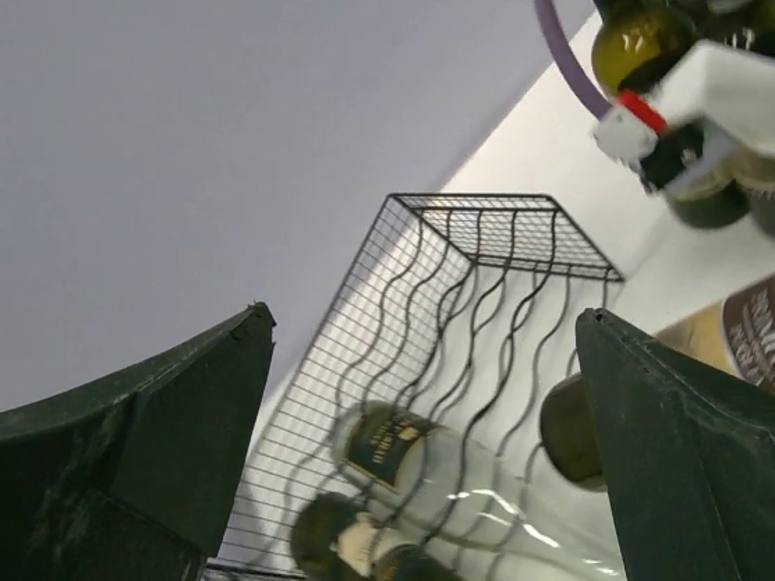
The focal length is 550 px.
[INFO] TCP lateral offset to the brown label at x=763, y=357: Right 0.143 m
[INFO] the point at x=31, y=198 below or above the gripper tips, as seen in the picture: Above
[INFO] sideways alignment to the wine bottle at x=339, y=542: Left 0.085 m
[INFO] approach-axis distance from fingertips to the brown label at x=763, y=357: 0.035 m
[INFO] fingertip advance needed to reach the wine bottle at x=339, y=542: 0.023 m
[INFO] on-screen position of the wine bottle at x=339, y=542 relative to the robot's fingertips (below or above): Below
